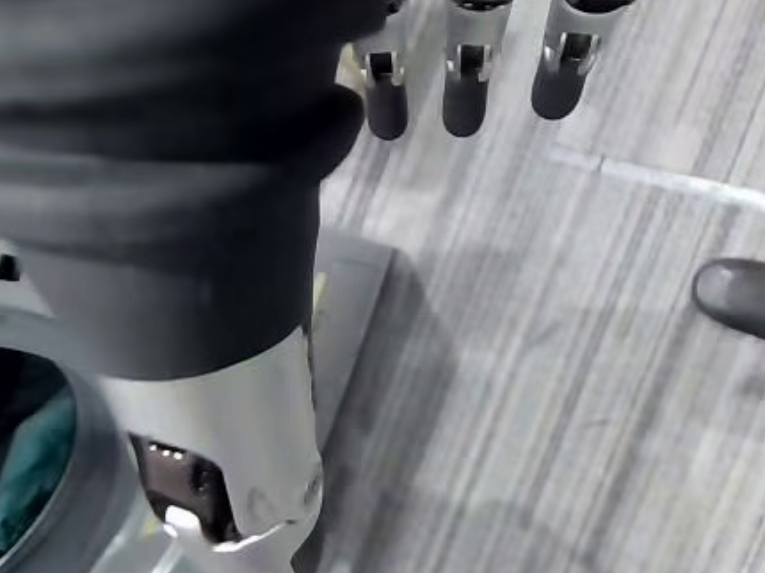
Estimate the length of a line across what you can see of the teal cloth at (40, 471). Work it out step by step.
Physical size ≈ 5.0 cm
Edge pixels: (6, 459), (59, 479)
Size in pixels = √((59 - 6)² + (479 - 459)²) = 57 px
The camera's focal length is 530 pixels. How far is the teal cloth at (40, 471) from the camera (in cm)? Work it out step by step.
Distance from the camera = focal length · physical size / size in pixels = 530 · 5.0 / 57 = 46.5 cm
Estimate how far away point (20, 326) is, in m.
0.34
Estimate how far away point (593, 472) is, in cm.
52.6
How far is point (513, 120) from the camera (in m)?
0.61
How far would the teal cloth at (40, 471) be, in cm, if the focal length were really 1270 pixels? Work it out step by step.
Distance from the camera = focal length · physical size / size in pixels = 1270 · 5.0 / 57 = 111.4 cm
